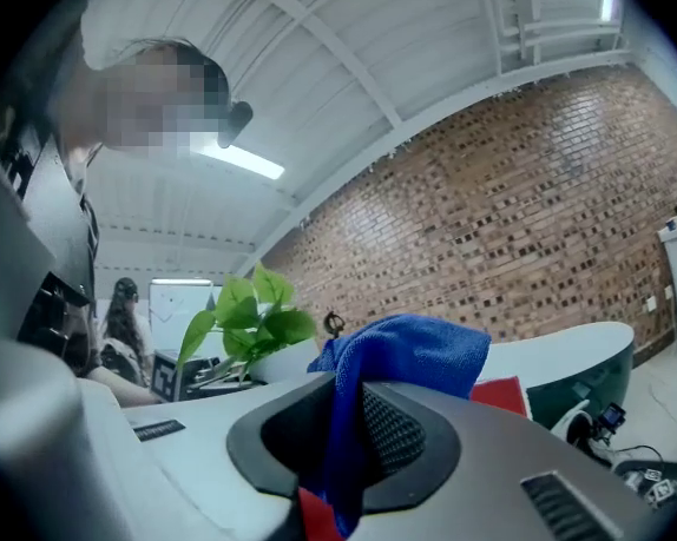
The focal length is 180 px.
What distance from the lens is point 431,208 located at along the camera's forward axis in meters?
1.403

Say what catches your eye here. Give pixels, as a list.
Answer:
- cloth [403,345]

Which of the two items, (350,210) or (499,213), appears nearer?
(499,213)

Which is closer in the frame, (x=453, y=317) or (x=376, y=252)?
(x=453, y=317)

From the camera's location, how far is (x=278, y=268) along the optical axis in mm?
2873

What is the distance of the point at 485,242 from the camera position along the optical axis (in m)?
1.107

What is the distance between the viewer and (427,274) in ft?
4.550

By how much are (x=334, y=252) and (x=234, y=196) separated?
1743 mm

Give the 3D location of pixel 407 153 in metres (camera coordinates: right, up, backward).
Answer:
(0.684, 1.194, -1.571)

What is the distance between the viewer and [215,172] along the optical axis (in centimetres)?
187.3

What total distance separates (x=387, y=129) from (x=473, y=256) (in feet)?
6.086

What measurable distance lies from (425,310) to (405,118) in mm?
2134

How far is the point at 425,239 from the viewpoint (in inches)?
55.91

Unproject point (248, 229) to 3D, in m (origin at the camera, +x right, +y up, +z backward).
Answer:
(-1.686, 0.782, -3.141)

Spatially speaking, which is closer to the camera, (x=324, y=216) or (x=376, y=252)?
(x=376, y=252)

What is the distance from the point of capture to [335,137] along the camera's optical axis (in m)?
1.892

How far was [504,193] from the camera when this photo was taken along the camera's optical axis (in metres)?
1.017

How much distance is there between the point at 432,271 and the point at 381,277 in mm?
478
